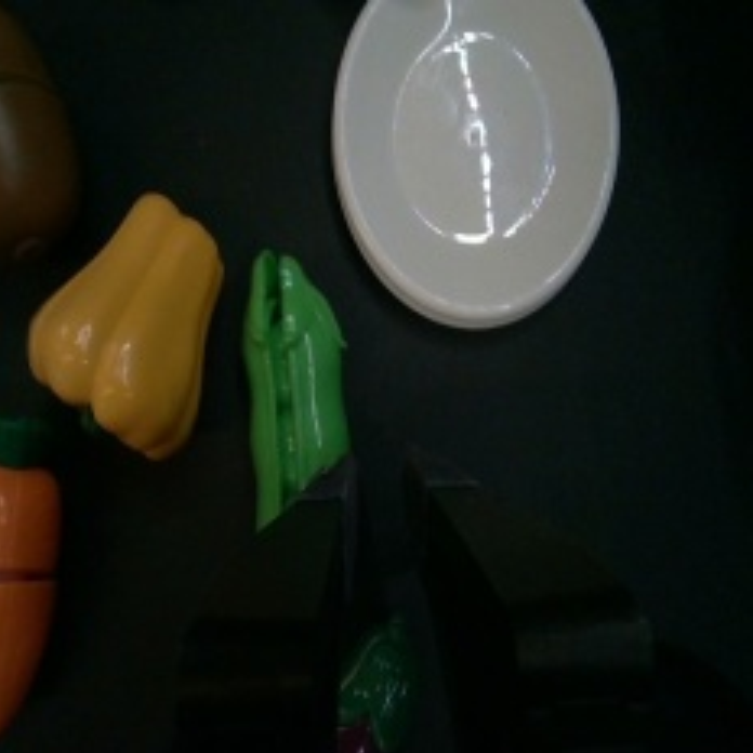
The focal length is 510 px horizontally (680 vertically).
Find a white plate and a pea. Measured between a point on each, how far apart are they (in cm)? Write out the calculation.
White plate: pixel (491, 157), depth ≈ 19.0 cm
Pea: pixel (287, 384), depth ≈ 16.5 cm
Gap across the image ≈ 9.8 cm
Depth gap = 19.0 - 16.5 = 2.5 cm
Distance = sqrt(gap across the image^2 + depth gap^2) = sqrt(9.8^2 + 2.5^2) = 10.1 cm
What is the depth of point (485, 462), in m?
0.190
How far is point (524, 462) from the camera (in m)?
0.190
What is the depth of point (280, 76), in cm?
19.3
